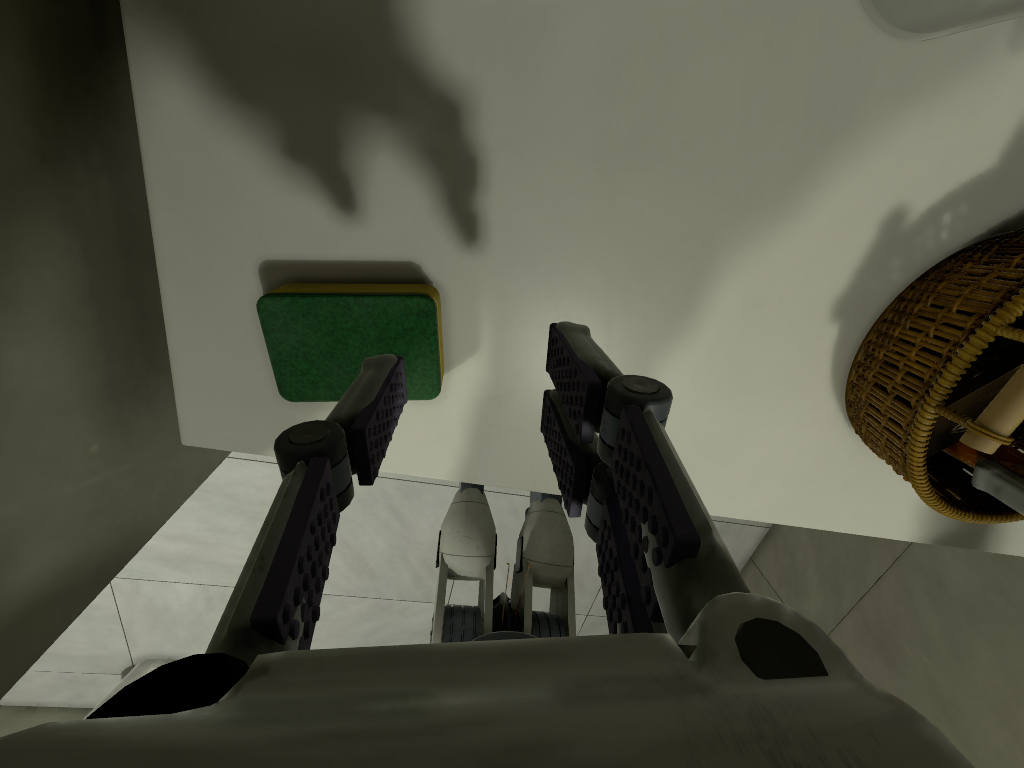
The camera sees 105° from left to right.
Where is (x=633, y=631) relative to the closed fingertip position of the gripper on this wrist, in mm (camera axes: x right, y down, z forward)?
(33, 37, -61)

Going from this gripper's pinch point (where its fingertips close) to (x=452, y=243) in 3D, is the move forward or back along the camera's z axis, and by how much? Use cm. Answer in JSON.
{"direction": "forward", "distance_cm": 10.4}

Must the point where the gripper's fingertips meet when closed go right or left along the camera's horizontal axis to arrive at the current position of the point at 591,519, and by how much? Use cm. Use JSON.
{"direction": "right", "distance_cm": 3.3}

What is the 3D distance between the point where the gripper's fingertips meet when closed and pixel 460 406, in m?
0.155

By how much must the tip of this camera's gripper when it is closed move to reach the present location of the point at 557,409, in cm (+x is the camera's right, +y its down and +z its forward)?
(2.7, 0.3, 0.6)

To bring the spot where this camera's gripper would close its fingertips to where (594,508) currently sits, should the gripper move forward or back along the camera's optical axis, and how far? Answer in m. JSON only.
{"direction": "back", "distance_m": 0.025}

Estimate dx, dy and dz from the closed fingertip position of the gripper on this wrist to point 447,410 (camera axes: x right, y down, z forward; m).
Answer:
(-0.034, 0.013, 0.154)

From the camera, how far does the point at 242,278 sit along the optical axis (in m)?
0.234

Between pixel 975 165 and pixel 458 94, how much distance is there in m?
0.308

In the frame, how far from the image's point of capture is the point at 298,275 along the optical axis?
23.5cm

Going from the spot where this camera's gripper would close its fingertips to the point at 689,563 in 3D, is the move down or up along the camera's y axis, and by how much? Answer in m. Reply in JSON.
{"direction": "down", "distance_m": 0.018}

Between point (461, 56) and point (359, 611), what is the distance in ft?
6.201

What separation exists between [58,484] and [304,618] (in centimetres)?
28.6

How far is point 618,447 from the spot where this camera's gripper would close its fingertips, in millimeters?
57

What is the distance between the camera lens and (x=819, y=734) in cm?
3.1

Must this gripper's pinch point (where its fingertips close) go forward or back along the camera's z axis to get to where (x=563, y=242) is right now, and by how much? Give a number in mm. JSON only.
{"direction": "forward", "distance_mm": 109}

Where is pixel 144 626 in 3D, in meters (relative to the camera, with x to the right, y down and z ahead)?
(-1.445, 0.954, 1.560)

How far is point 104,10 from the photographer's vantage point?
0.686 ft

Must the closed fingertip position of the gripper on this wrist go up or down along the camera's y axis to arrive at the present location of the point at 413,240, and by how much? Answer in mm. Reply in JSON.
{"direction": "up", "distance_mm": 90}

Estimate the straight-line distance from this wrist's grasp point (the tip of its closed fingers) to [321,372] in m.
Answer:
0.141
